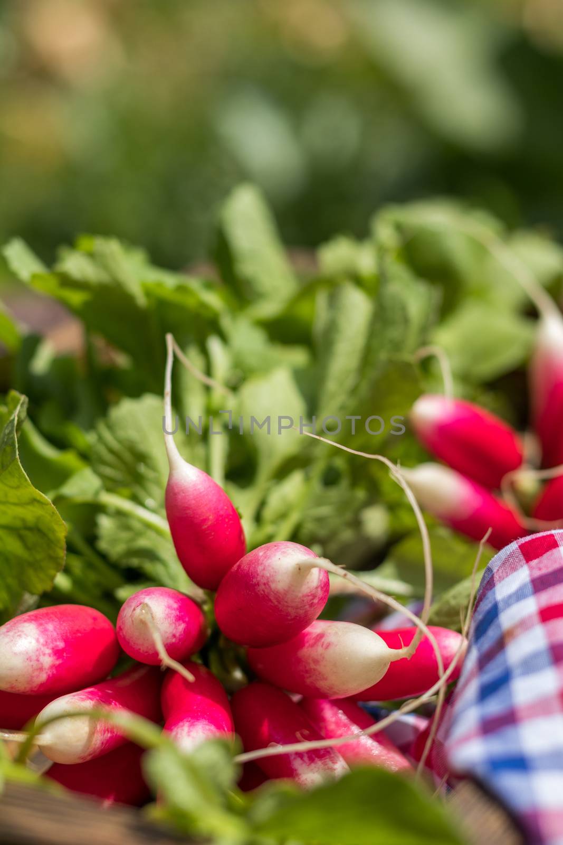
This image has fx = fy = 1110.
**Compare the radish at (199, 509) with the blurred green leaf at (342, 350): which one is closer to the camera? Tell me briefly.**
That would be the radish.

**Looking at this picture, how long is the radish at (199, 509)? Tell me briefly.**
Roughly 76 mm at its longest.

